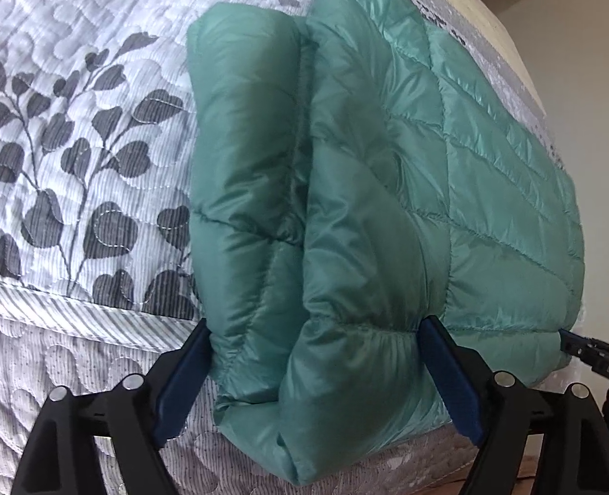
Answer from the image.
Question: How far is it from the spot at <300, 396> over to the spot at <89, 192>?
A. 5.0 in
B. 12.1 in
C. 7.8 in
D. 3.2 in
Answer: A

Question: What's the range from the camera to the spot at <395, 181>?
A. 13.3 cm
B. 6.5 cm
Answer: A

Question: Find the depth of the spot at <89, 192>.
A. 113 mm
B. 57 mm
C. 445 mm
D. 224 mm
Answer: A

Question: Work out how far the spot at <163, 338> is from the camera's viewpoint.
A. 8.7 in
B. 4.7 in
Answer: B

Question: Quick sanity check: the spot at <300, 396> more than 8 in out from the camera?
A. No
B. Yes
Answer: A

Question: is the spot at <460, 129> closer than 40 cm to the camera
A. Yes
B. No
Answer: A

